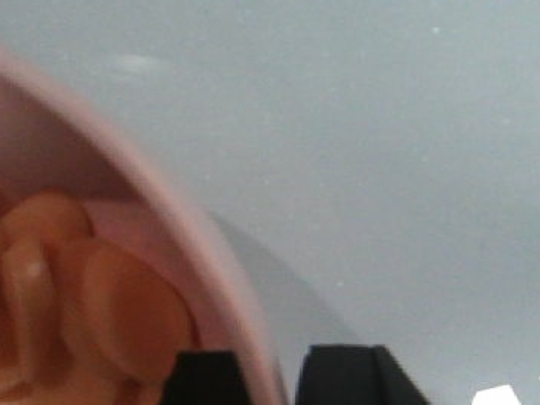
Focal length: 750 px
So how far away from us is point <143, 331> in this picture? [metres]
0.14 metres or so.
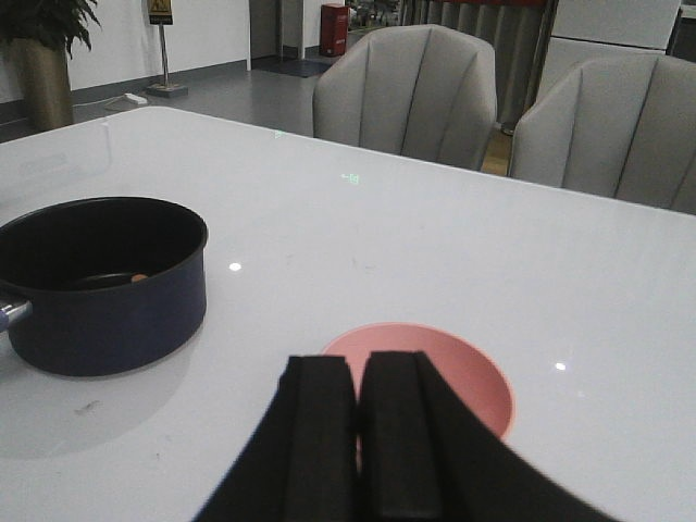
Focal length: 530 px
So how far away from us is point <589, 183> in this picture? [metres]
1.23 metres or so.
